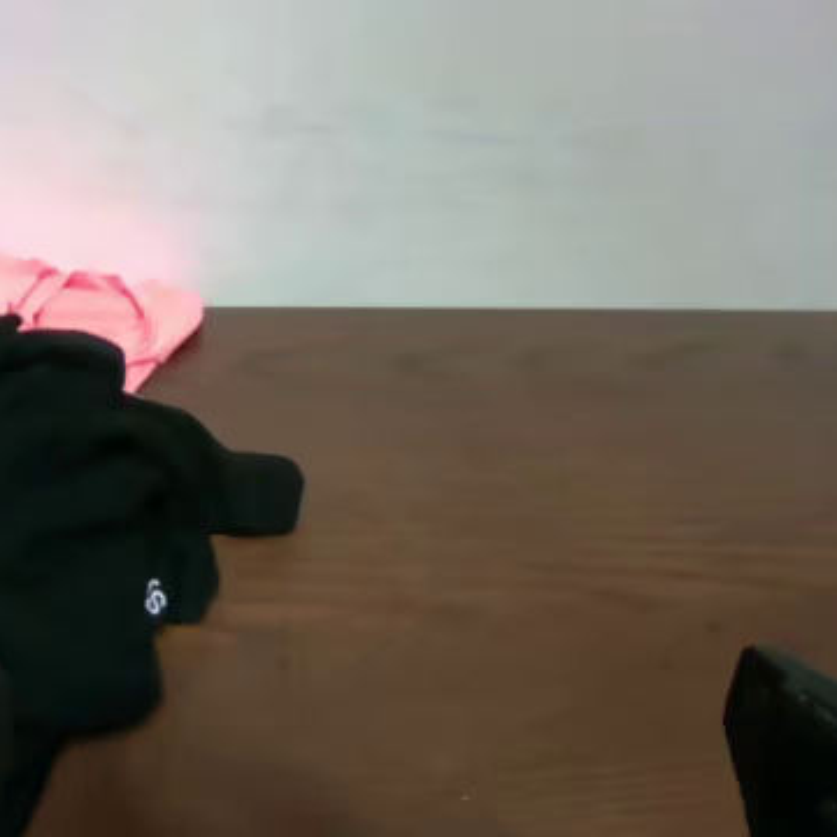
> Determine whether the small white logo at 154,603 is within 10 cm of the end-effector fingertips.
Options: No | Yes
No
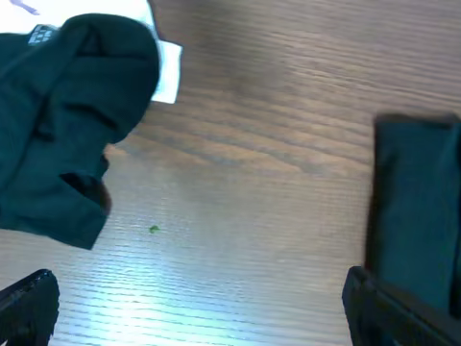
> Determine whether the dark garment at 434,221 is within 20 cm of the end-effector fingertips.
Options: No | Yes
No
